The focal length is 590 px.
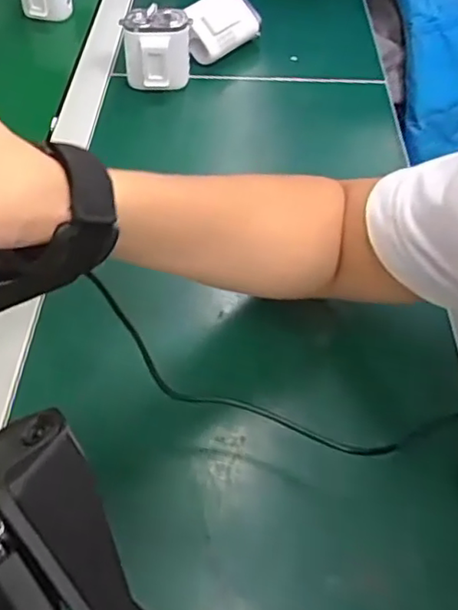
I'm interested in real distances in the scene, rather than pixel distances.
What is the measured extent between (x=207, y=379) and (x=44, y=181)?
23.8cm

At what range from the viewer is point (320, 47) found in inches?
26.11

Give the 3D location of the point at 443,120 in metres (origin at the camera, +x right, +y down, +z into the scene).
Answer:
(0.312, -0.278, 0.911)

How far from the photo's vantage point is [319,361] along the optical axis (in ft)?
1.490

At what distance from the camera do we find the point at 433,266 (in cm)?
34.8

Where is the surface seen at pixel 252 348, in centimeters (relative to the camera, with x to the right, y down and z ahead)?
(1.3, 2.5, 45.0)

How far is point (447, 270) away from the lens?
0.343 metres

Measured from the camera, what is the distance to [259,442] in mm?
427

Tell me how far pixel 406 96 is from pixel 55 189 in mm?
783

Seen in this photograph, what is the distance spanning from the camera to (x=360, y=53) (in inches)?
25.83

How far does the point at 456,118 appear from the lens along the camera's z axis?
949 mm

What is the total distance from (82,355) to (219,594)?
6.13 inches

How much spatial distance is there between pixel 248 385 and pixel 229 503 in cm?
7.3

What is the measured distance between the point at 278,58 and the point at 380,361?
1.189 ft

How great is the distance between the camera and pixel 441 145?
95.6cm

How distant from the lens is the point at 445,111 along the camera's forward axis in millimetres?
898

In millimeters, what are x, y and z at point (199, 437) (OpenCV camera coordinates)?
(-23, 80, 425)

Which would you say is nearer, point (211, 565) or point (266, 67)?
point (211, 565)

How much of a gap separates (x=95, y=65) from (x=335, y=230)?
0.385 metres
